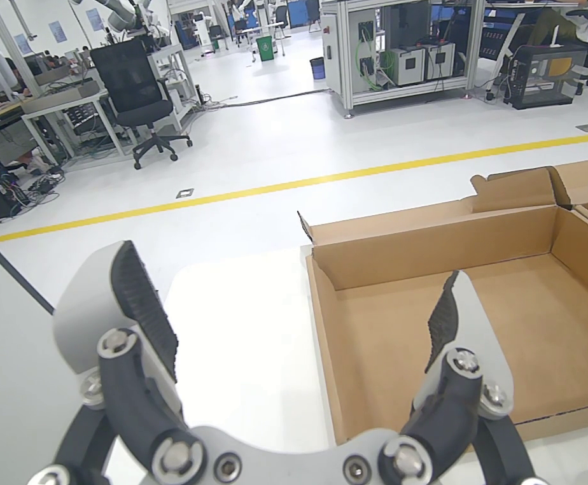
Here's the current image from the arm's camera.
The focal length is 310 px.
camera range to the spot at (455, 181) (metres): 1.83
nearer of the spot at (160, 175) and the spot at (272, 346): spot at (272, 346)
far object the spot at (154, 111) vs the spot at (268, 285): spot at (154, 111)
depth order the spot at (541, 307) vs the spot at (370, 130) - farther: spot at (370, 130)
distance from the spot at (268, 285) to the spot at (455, 181) (metres): 1.77
estimated 3D distance, the spot at (272, 346) to the spot at (154, 111) (metres): 3.04
